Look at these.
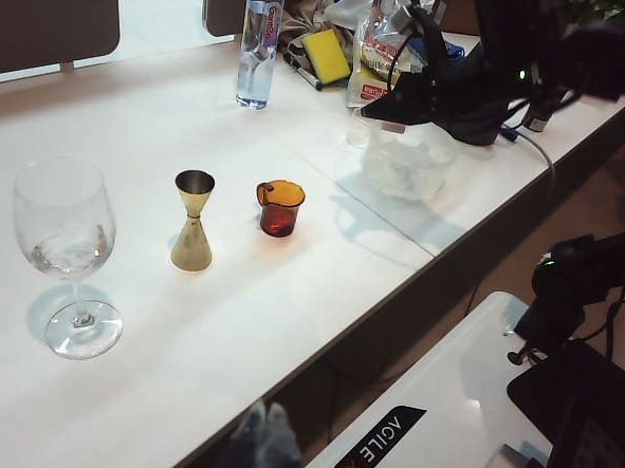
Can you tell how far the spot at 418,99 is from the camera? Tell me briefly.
Its depth is about 55.7 cm.
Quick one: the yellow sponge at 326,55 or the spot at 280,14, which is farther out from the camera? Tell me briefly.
It would be the yellow sponge at 326,55.
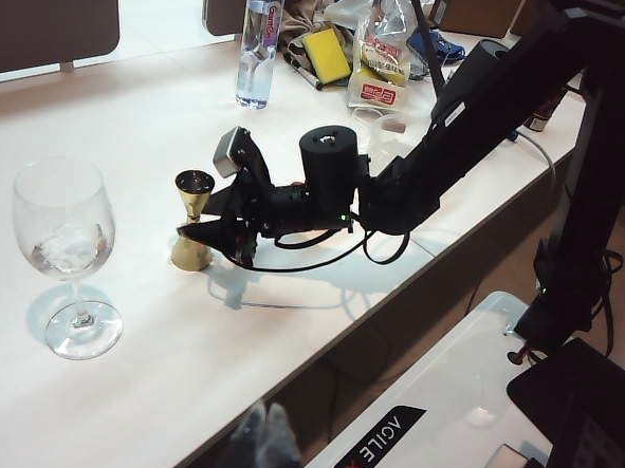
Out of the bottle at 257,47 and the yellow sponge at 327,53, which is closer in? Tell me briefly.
The bottle.
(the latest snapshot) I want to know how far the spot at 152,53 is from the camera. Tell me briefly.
I'd say 98.7 cm.
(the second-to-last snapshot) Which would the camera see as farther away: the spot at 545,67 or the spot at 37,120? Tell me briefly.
The farther one is the spot at 37,120.
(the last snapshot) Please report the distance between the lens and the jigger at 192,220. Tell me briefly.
The depth is 56.7 cm.
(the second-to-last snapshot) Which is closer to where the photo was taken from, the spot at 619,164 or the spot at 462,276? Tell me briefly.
The spot at 462,276, it seems.
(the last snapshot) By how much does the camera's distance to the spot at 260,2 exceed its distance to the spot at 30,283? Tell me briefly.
The spot at 260,2 is farther by 24.5 cm.
